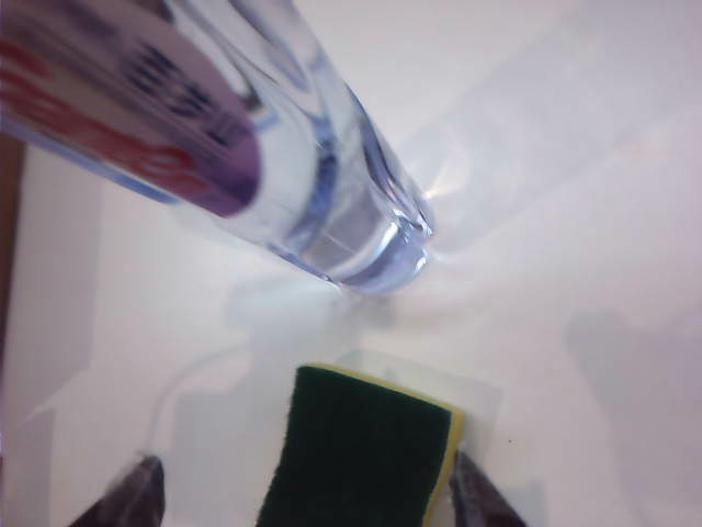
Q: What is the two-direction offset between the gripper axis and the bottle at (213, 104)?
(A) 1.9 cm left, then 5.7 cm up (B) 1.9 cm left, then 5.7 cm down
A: (A) 1.9 cm left, then 5.7 cm up
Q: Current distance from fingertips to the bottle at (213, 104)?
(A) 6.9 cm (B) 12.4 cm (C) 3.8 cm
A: (A) 6.9 cm
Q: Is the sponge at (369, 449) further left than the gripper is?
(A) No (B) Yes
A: (A) No
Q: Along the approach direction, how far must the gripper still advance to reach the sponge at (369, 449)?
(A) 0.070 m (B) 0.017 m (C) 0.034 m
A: (A) 0.070 m
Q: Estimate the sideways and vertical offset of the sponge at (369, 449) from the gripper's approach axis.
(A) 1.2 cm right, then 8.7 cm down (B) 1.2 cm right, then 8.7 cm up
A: (A) 1.2 cm right, then 8.7 cm down
